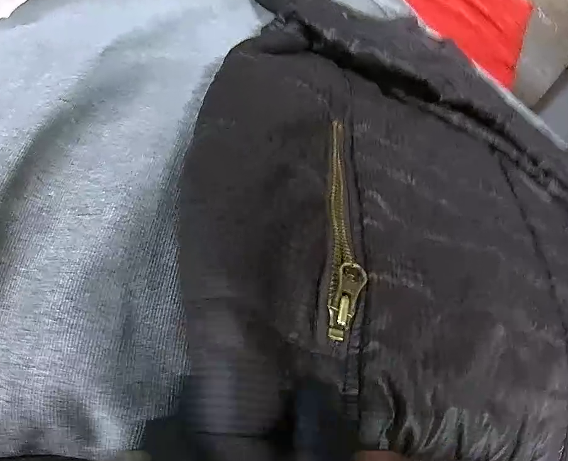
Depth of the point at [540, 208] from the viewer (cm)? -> 29.6
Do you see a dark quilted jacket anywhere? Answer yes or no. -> yes
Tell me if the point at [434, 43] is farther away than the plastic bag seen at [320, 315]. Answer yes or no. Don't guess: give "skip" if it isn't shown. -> skip
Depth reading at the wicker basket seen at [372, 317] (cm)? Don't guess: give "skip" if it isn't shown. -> skip
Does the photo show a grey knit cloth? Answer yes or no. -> yes
